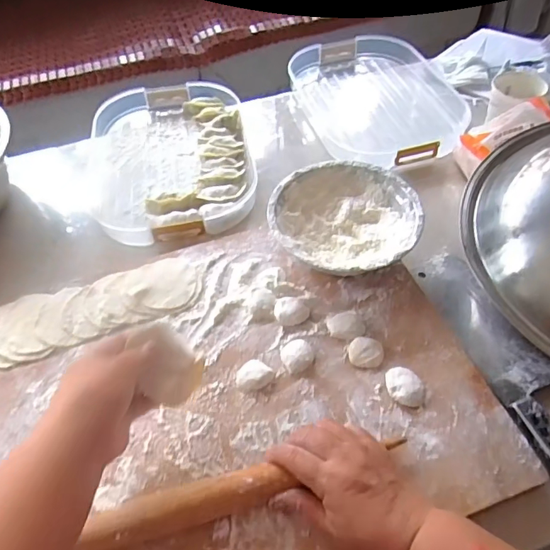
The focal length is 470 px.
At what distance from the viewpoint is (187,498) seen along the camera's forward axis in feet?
1.190

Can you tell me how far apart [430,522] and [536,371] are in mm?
209

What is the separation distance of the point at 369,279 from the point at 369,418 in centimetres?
15.6

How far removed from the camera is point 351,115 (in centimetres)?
75.9

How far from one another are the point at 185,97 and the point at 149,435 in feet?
1.770

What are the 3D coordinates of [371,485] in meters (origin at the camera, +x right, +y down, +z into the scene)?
(0.070, 0.153, 0.346)

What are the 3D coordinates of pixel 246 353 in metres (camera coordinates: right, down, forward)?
(-0.028, 0.078, 0.471)

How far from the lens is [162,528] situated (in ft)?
1.176

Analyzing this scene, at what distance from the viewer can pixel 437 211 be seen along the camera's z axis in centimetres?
62.2

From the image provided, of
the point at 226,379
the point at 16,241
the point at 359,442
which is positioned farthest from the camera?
the point at 16,241

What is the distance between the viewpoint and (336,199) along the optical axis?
1.829 feet

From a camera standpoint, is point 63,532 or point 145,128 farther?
point 145,128

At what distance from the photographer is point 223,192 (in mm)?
615

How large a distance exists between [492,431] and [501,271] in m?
0.150

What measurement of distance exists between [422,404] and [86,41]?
42.13 inches

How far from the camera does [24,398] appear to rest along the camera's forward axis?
0.449 metres

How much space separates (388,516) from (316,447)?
69 mm

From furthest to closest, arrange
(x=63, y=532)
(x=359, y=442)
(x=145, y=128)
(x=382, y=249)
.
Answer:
1. (x=145, y=128)
2. (x=382, y=249)
3. (x=359, y=442)
4. (x=63, y=532)

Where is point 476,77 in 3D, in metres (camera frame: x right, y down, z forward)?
(0.319, -0.314, 0.751)

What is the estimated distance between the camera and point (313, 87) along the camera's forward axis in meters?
0.790

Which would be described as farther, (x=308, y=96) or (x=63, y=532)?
(x=308, y=96)

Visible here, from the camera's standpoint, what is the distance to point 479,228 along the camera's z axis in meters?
0.460

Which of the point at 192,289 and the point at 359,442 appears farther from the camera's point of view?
the point at 192,289
